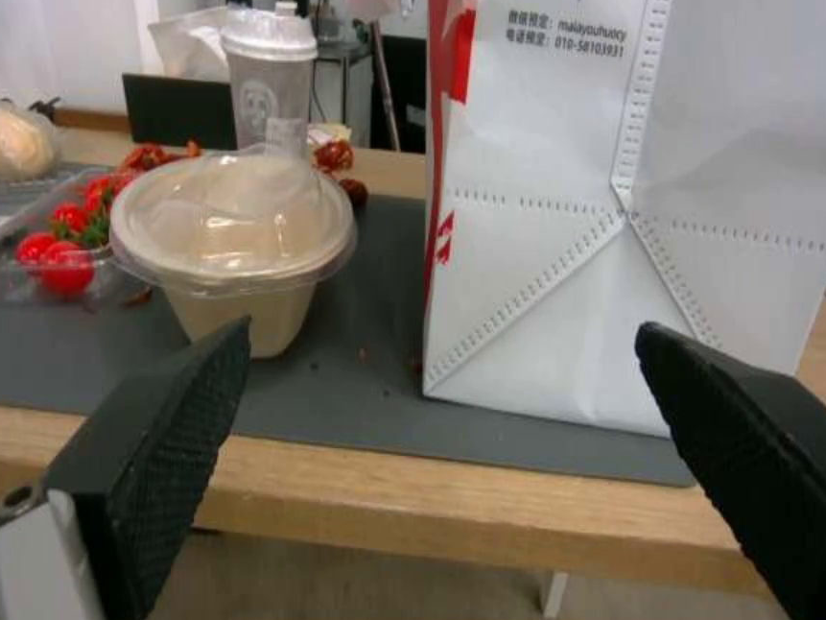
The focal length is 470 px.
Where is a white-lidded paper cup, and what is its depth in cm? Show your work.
Position in the image: (269, 75)
Edge pixels: (230, 84), (312, 72)
Size in pixels = sqrt((312 - 230)^2 + (84 - 72)^2) = 83 px
Actual size ≈ 7.6 cm
Distance from the camera = focal length * actual size / size in pixels = 470 * 7.6 / 83 = 43.0 cm
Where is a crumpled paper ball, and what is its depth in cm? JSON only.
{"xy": [5, 140], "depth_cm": 53.1}
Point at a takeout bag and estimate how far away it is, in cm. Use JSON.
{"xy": [632, 184], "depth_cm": 23.7}
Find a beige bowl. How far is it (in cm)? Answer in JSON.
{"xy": [233, 243], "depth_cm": 27.8}
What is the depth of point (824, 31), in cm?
20.4
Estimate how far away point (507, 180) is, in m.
0.24
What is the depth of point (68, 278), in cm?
33.4
